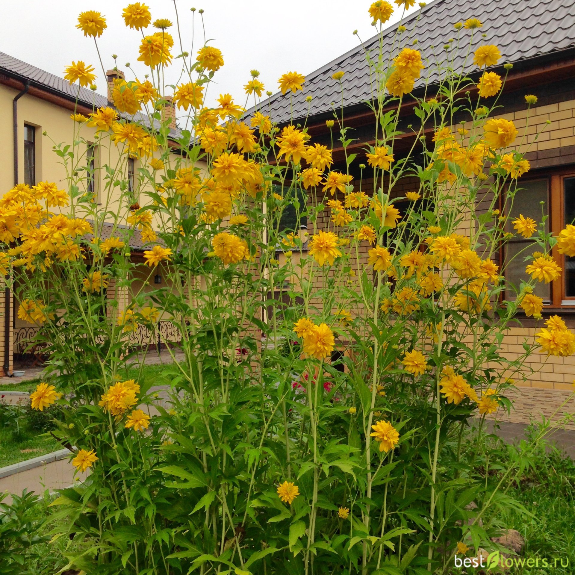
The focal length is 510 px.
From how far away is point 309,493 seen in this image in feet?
5.17

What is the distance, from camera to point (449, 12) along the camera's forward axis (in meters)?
7.50

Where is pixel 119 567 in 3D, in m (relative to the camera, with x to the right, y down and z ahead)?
(-0.60, 1.00, 1.82)

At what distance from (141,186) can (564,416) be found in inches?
71.2

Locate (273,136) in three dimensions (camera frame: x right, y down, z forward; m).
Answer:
(-0.06, -0.64, 2.14)

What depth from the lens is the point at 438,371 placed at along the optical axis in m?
1.76

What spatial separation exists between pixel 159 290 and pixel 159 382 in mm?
391

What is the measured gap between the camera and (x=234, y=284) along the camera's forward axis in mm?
2109

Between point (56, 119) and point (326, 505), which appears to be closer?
point (326, 505)

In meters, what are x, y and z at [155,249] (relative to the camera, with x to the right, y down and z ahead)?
(-0.46, -0.13, 1.79)

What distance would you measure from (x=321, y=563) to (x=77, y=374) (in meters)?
1.11

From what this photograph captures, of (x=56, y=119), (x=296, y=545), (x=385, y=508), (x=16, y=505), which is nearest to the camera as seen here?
(x=296, y=545)

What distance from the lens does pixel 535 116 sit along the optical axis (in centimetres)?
571

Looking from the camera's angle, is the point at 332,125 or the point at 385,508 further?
the point at 332,125

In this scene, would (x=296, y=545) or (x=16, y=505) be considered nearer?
(x=296, y=545)

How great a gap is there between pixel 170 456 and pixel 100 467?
0.94ft

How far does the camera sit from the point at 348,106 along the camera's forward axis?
6574mm

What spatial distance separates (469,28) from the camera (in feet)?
6.78

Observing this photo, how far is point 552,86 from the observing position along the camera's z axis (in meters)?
5.55

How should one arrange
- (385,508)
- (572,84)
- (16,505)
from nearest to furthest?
(385,508) → (16,505) → (572,84)

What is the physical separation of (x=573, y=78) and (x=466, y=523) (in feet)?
16.9

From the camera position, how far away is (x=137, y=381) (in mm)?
1921

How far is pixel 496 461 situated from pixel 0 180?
11.0m
